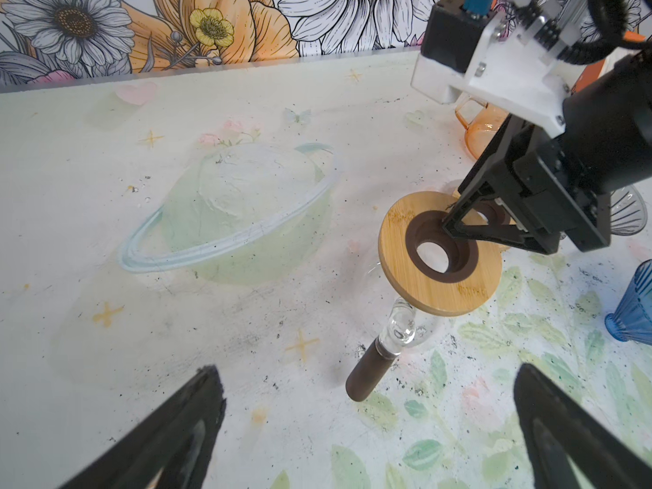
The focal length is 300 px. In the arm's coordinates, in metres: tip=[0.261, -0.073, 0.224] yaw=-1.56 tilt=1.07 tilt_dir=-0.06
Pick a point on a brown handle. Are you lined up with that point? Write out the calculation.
Brown handle: pixel (369, 370)
Going straight down, the gripper lands at: (335, 416)
Error right in the image ~ 0.022 m
Error up in the image ~ 0.026 m
Image right, in the arm's axes = (cos(yaw), sin(yaw)) = (cos(-1.56), sin(-1.56)) = (0.011, -1.000)
Image up, in the arm's axes = (-sin(yaw), cos(yaw)) = (1.000, 0.011)
Move = error right * image right + error up * image up = 0.022 * (0.011, -1.000) + 0.026 * (1.000, 0.011) = (0.026, -0.022) m
Target = tip + move = (0.261, -0.073) + (0.026, -0.022) = (0.287, -0.095) m
Length of the move = sqrt(0.026**2 + (-0.022)**2) = 0.034 m
Lined up (within 0.02 m)? 0.034 >= 0.02, so no
